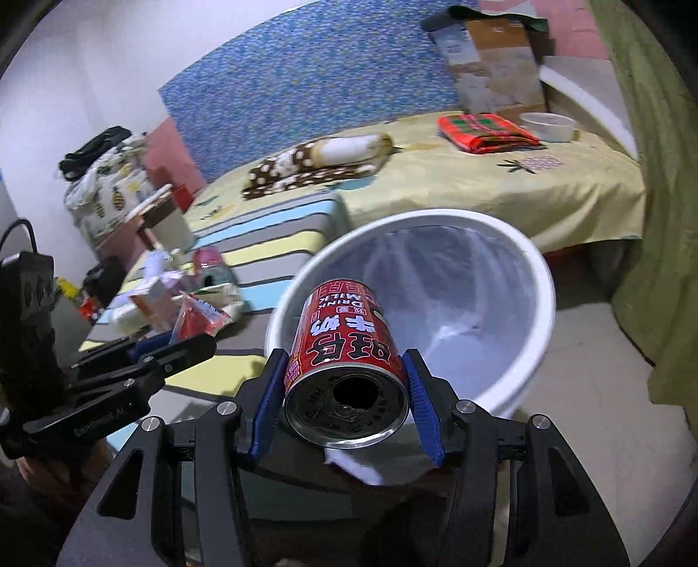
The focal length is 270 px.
Tell me whether the red milk can at (347, 371) is closer to the camera than the white bin at (541, 279).
Yes.
Tell me whether the spot at (208, 193) is closer to the camera than the spot at (494, 159).
No.
Tell me whether the spot at (356, 101) is closer to the camera than the spot at (533, 309).
No.
Tell me whether the spot at (130, 381) is closer to the camera than the spot at (128, 358).
Yes.
I'd like the distance from the camera to the spot at (132, 264). In millimetres, please. Tell me briefly.
Maybe 1131 mm.
how far the white bin at (541, 279) from the red milk can at (347, 371)
In millimetres, please. Tell me briefly.
approx 155 mm
If you measured straight from the spot at (494, 159) to the spot at (356, 101) with a ruler, what would you get? In millimetres, please. Tell me briefly.
Roughly 945 mm.
